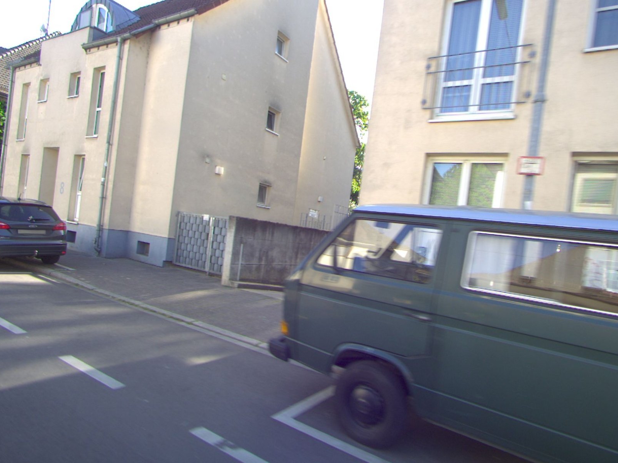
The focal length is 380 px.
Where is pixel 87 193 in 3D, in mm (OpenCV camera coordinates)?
(-7002, -1142, 12514)

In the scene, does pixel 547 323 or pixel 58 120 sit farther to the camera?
pixel 58 120

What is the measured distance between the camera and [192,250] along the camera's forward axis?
430 inches

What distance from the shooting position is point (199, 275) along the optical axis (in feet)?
34.6

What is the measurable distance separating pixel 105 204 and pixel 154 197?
64.0 inches

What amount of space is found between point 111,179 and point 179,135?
2.57 metres

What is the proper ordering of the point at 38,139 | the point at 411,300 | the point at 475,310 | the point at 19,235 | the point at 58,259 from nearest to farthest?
the point at 475,310 → the point at 411,300 → the point at 19,235 → the point at 58,259 → the point at 38,139

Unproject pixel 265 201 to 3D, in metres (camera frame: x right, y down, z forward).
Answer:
(-1.66, -1.11, 14.73)

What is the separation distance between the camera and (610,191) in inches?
206

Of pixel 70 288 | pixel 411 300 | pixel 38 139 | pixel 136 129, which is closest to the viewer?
pixel 411 300

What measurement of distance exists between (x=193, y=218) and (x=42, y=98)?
29.9 ft

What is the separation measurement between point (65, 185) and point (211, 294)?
8554mm

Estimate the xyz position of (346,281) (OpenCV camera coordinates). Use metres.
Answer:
(0.30, 0.39, 3.04)

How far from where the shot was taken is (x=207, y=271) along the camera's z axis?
10.5 m

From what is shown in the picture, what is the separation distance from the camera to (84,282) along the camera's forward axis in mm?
8245

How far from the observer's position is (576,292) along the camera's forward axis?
3.40 metres

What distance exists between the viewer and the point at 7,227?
26.9ft

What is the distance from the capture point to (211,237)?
34.3 feet

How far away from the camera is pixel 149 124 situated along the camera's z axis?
1203 centimetres

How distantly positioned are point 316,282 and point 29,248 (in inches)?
311

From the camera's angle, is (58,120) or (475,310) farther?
(58,120)

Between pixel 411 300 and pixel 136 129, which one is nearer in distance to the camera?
pixel 411 300

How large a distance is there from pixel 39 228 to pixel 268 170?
7546mm
